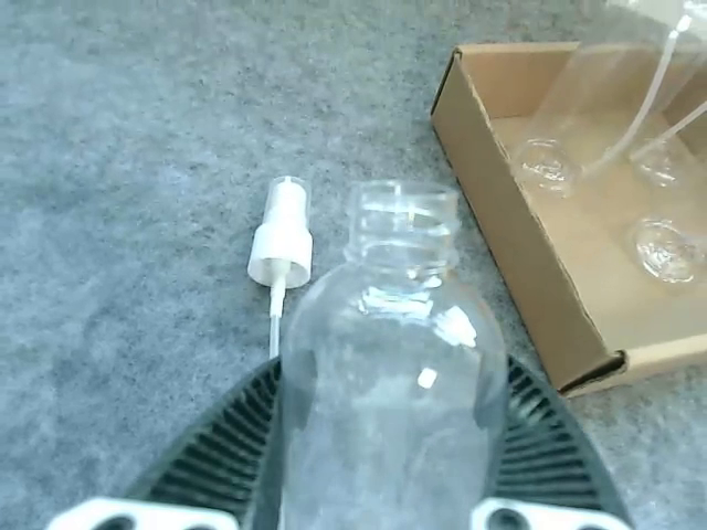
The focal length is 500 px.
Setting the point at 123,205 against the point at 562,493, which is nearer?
the point at 562,493

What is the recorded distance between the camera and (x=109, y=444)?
0.503ft

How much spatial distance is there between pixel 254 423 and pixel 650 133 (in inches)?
10.61

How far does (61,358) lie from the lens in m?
0.164

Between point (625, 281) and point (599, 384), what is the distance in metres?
0.064

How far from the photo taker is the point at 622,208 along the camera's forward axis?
243mm

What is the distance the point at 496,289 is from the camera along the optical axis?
0.208m

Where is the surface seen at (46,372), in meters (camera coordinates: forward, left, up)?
(0.161, 0.103, -0.035)

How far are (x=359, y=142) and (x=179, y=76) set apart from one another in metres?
0.092

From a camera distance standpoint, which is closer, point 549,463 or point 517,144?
point 549,463

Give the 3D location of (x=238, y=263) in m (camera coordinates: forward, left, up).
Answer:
(0.193, 0.050, 0.001)

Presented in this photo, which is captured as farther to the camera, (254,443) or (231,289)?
(231,289)

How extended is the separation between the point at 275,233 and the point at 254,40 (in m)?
0.140

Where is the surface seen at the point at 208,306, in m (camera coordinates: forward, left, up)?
(0.182, 0.058, -0.015)

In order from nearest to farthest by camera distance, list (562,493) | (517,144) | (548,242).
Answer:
(562,493) → (548,242) → (517,144)

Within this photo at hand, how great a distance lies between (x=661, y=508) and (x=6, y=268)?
24.7 centimetres

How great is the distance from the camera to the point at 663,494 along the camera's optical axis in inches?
7.04

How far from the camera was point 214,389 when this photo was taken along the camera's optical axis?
168mm

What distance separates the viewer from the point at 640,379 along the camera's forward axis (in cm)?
20.1

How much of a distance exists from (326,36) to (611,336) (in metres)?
0.210

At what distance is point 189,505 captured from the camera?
7.9 centimetres

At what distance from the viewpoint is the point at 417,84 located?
10.53 inches

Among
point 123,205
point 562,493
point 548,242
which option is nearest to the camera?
point 562,493
